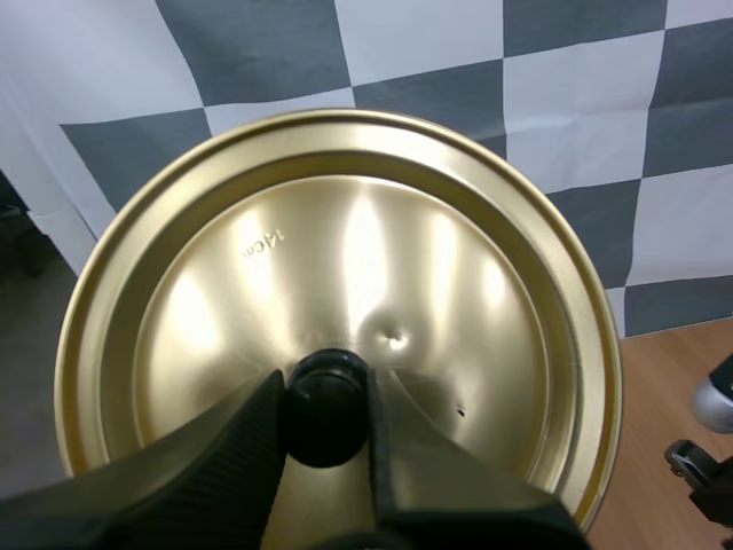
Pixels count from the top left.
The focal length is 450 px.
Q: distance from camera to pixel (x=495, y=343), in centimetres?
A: 15.2 cm
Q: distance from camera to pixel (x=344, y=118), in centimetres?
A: 15.2 cm
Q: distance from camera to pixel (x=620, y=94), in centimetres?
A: 46.4 cm
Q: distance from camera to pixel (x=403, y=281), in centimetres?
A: 15.2 cm
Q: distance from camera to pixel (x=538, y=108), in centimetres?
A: 47.2 cm
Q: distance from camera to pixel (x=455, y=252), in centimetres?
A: 15.4 cm
